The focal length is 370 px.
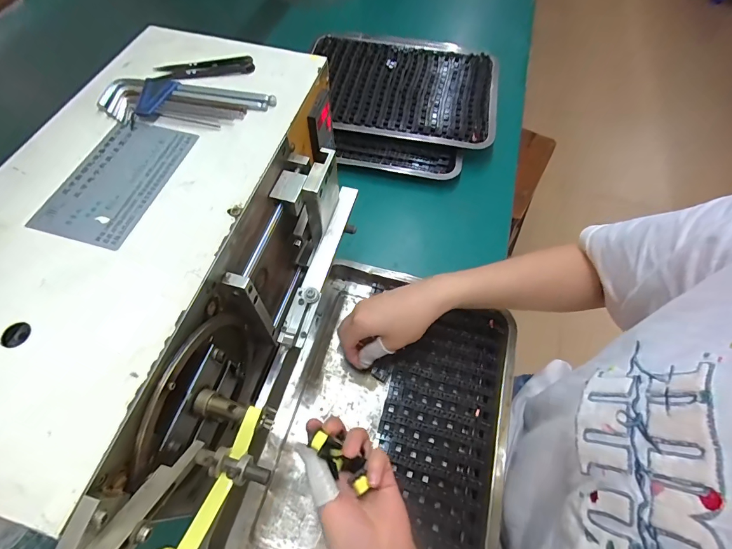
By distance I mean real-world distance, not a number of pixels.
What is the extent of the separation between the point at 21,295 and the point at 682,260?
47.3 cm

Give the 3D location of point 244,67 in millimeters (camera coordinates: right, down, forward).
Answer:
(-126, -215, 386)

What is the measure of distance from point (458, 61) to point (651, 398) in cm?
71.2

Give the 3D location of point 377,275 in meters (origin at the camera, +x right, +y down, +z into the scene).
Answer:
(0.016, 0.001, 0.525)

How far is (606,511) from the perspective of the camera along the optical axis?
247 millimetres

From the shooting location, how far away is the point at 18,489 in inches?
7.97

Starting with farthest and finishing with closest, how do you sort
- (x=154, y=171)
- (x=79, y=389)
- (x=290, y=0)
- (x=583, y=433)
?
(x=290, y=0), (x=154, y=171), (x=583, y=433), (x=79, y=389)

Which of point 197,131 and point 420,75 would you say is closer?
point 197,131

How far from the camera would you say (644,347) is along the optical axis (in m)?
0.28

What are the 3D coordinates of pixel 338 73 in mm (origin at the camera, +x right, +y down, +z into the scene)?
(-54, -389, 722)

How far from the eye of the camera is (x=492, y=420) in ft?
1.43

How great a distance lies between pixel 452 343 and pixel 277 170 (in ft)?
1.00

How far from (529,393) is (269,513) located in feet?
1.22

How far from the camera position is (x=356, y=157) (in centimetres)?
65.2

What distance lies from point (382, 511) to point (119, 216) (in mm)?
329

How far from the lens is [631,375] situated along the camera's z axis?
0.27 m

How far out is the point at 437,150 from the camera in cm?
64.1

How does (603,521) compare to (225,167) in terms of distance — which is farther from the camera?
(225,167)

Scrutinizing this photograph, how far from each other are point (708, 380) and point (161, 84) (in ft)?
1.60

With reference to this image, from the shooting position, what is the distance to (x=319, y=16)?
100.6 centimetres

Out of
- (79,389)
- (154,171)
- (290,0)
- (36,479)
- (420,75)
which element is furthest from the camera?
(290,0)

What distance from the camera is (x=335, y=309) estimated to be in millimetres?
517

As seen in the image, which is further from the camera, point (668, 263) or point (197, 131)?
point (197, 131)
